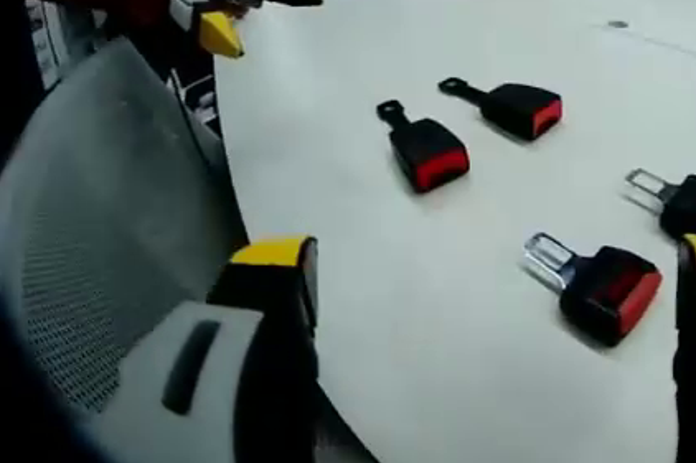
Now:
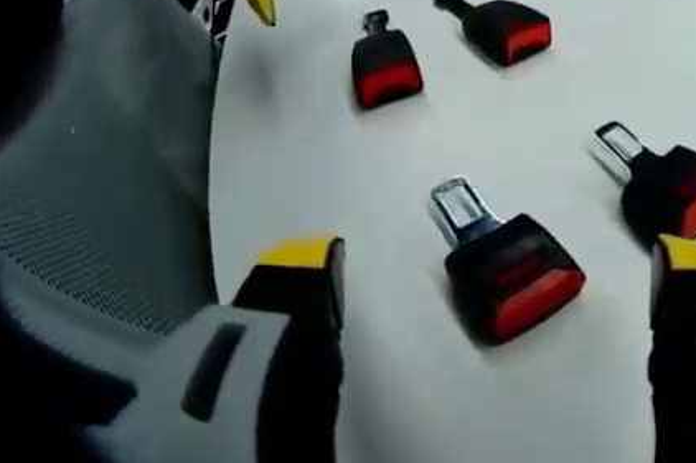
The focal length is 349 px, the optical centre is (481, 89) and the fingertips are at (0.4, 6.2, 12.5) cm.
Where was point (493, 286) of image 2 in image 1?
[607, 299]
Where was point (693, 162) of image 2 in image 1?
out of view
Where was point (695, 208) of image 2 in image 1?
out of view
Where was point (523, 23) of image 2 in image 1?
[541, 102]
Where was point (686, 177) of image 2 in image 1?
out of view
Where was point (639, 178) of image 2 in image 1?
[667, 206]
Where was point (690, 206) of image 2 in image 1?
out of view
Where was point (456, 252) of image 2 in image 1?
[571, 285]
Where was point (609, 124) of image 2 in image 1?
[634, 171]
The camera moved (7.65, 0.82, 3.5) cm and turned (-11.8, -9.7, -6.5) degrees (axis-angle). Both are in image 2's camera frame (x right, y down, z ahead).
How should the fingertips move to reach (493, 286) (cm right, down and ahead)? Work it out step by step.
Same point in image 1: (607, 299)
Lens distortion: too large to triangulate
Depth ≈ 11.8 cm
Right of the camera ≈ 0.5 cm
Down from the camera ≈ 7.5 cm
Offset = (right, down, depth) - fingertips = (0.5, 7.5, 11.8) - (0.4, 6.2, 12.5) = (0.1, 1.3, -0.7) cm
Between the fingers? maybe
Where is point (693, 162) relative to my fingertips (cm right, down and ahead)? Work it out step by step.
Same point in image 1: out of view, so can't triangulate
Depth ≈ 14.9 cm
Right of the camera ≈ 10.6 cm
Down from the camera ≈ 3.6 cm
Offset = (right, down, depth) - fingertips = (10.6, 3.6, 14.9) - (0.4, 6.2, 12.5) = (10.2, -2.6, 2.4) cm
Between the fingers? no
